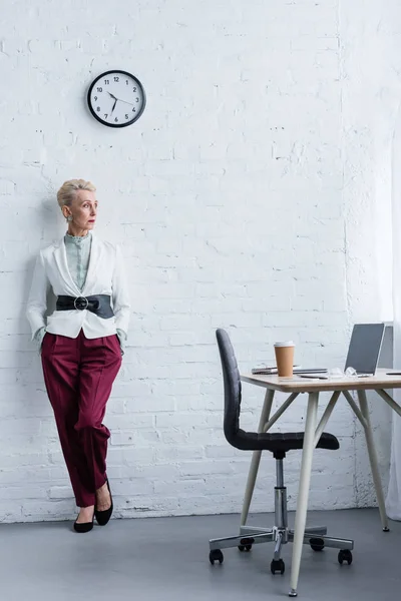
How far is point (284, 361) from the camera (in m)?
3.293
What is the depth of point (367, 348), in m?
3.474
